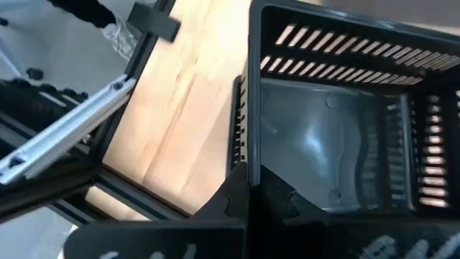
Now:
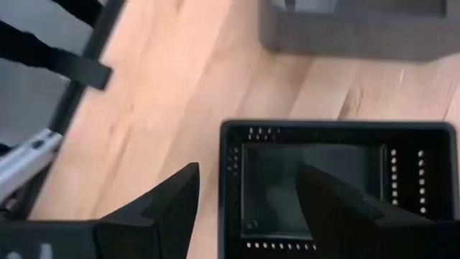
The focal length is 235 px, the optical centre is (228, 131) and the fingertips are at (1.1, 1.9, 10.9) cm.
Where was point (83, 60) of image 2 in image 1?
[157, 13]
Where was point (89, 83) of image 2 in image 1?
[160, 34]
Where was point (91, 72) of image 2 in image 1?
[162, 24]
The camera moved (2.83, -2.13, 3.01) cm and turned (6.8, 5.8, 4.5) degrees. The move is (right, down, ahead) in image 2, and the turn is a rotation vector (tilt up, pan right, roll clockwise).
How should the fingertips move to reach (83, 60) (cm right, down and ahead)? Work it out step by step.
Match in image 1: (157, 13)
Lens distortion: small
Corrected for the turn = (157, 13) rotated by (-6.8, -5.8, -4.5) degrees = (126, 49)
Shift in x = 126 - 83 = 43 px
Pixels from centre = 126 - 228 = -102 px
Depth = (focal length * move right - pixels from centre * move ahead) / shift = (235 * 2.83 - (-102) * 3.01) / 43 = (665.05 - (-307.02)) / 43 = 972.07 / 43 = 22.6 cm
Right of the camera = (x - centre x) * depth / focal length = (83 - 228) * 22.6 / 235 = -13.9 cm
Down from the camera = (y - centre y) * depth / focal length = (60 - 131) * 22.6 / 235 = -6.8 cm
From the fingertips = (right, down, depth) - fingertips = (-13.9, -6.8, 22.6) - (1.1, 1.9, 10.9) = (-15.0, -8.7, 11.7) cm
Between the fingers? no
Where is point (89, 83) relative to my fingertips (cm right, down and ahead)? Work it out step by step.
Match in image 1: (160, 34)
Lens distortion: small
Corrected for the turn = (160, 34) rotated by (-6.8, -5.8, -4.5) degrees = (130, 69)
Shift in x = 130 - 89 = 41 px
Pixels from centre = 130 - 228 = -98 px
Depth = (focal length * move right - pixels from centre * move ahead) / shift = (235 * 2.83 - (-98) * 3.01) / 41 = (665.05 - (-294.98)) / 41 = 960.03 / 41 = 23.4 cm
Right of the camera = (x - centre x) * depth / focal length = (89 - 228) * 23.4 / 235 = -13.8 cm
Down from the camera = (y - centre y) * depth / focal length = (83 - 131) * 23.4 / 235 = -4.8 cm
From the fingertips = (right, down, depth) - fingertips = (-13.8, -4.8, 23.4) - (1.1, 1.9, 10.9) = (-14.9, -6.7, 12.5) cm
Between the fingers? no
